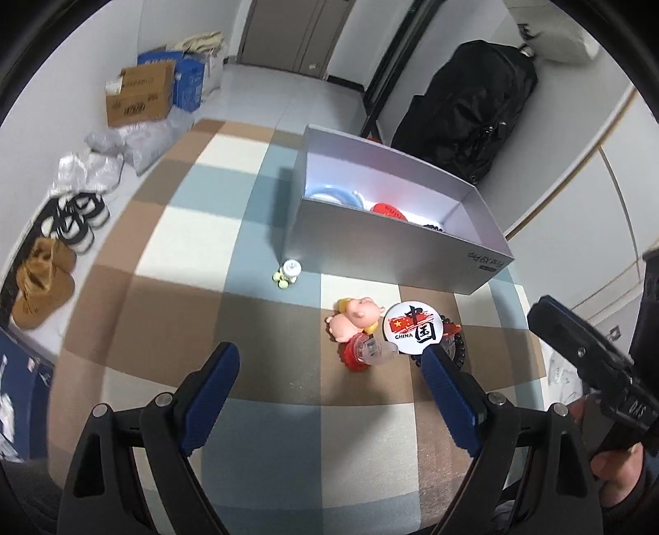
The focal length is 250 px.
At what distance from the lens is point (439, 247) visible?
157 mm

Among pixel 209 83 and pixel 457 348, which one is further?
pixel 209 83

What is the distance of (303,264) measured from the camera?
169 mm

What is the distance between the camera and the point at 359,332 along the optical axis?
0.501ft

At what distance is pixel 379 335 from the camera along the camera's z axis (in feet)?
0.546

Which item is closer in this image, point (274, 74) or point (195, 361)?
point (195, 361)

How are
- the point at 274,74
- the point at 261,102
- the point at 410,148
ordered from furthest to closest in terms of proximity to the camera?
the point at 274,74, the point at 261,102, the point at 410,148

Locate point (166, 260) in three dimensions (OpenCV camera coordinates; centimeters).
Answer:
(-10.7, -1.4, 14.2)

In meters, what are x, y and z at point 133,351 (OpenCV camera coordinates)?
(-0.110, 0.040, 0.107)

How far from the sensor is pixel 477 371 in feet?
0.580

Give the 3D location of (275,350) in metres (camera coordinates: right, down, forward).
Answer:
(-0.031, 0.040, 0.139)

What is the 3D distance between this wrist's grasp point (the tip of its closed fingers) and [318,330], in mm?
26

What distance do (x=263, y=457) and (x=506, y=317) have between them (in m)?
0.262

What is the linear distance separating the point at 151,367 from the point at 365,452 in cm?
13.0

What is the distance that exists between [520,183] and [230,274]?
1.723ft

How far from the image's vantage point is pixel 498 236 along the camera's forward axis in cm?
19.0

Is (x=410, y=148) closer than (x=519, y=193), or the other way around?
(x=519, y=193)

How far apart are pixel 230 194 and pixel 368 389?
179mm

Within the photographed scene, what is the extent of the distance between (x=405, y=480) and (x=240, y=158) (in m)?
0.297

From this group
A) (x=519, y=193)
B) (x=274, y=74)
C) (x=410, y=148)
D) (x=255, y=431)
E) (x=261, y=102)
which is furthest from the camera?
(x=274, y=74)

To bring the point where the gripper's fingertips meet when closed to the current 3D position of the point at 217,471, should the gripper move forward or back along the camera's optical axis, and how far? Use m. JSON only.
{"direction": "back", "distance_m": 0.038}

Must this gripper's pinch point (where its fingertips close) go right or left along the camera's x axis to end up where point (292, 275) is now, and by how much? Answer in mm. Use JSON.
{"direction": "left", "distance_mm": 23}

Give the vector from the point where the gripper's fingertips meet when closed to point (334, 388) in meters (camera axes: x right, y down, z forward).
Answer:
(0.004, 0.028, 0.008)

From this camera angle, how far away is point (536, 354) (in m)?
0.214

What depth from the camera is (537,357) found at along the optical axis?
0.695 feet

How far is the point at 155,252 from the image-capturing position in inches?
5.57

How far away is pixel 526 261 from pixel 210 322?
64.5 centimetres
